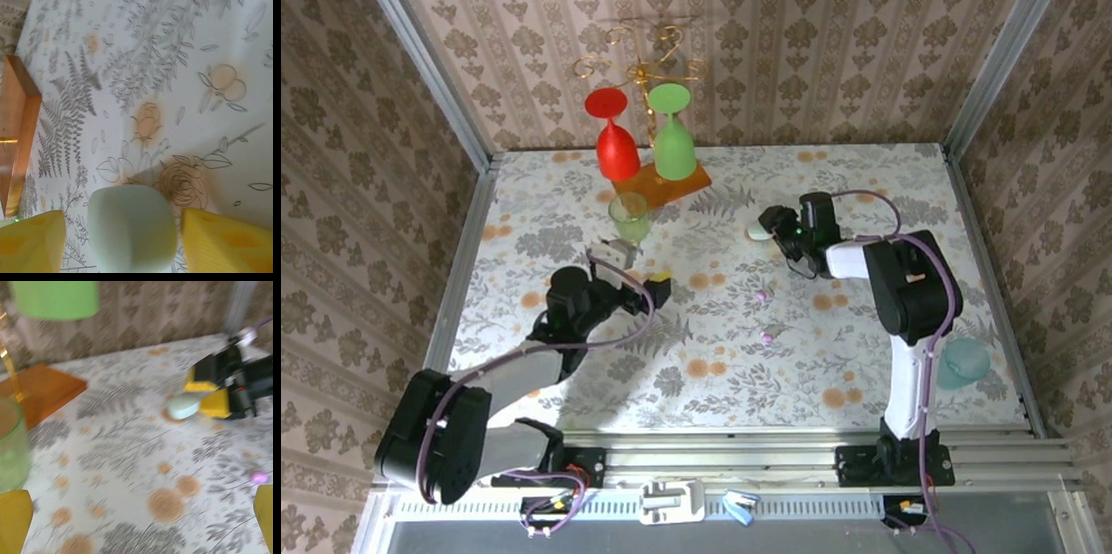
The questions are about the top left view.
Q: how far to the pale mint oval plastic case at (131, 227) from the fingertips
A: 0.5 centimeters.
